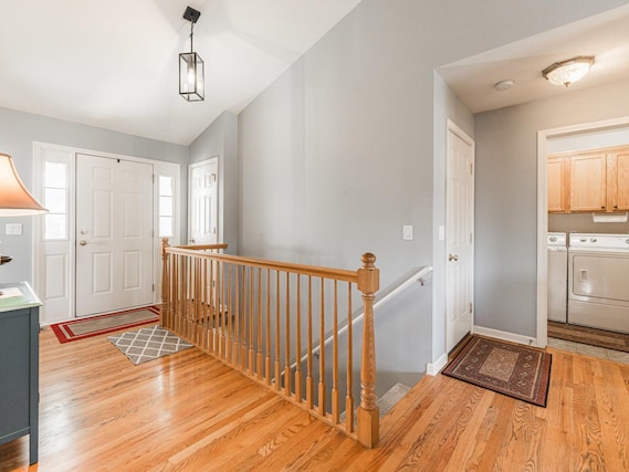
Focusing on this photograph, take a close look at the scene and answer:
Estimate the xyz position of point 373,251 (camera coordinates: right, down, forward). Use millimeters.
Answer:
(511, 136, 2810)

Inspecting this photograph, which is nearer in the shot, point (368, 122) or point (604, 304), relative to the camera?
point (368, 122)

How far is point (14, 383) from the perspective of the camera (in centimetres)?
142

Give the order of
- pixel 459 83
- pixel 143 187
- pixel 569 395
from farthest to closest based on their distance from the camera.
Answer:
pixel 143 187 → pixel 459 83 → pixel 569 395

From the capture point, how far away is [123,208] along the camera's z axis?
13.1ft

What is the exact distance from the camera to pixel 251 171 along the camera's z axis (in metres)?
3.98

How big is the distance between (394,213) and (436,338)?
1037 mm

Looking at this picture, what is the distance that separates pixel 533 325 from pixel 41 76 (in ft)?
17.0

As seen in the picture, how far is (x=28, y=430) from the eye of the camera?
145 cm

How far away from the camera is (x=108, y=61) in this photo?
289 cm

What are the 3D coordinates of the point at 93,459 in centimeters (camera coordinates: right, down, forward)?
(-108, 109, 149)

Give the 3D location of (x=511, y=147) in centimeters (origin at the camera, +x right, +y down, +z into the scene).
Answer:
(190, -86, 315)

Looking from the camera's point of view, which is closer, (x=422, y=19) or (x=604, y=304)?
(x=422, y=19)

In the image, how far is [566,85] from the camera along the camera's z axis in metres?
2.58

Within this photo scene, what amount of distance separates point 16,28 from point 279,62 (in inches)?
88.2

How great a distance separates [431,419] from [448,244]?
134 cm

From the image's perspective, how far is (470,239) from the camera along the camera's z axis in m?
3.27

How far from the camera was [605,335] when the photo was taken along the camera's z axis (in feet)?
10.9

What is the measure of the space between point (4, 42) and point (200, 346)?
3.03m

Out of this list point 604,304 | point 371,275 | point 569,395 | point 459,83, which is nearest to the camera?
point 371,275

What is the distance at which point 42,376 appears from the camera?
2276 mm

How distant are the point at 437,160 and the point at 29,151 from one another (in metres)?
4.12

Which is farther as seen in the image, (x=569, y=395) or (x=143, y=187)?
(x=143, y=187)
